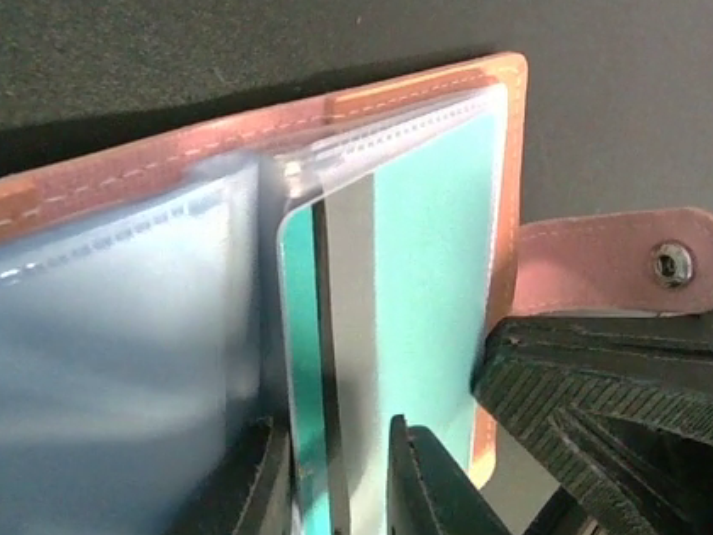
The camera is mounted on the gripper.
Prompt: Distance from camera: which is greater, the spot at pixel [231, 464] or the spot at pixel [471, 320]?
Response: the spot at pixel [471, 320]

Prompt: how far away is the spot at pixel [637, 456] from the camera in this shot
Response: 14.1cm

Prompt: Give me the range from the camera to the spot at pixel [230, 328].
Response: 7.7cm

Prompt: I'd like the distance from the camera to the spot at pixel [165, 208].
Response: 6.6cm

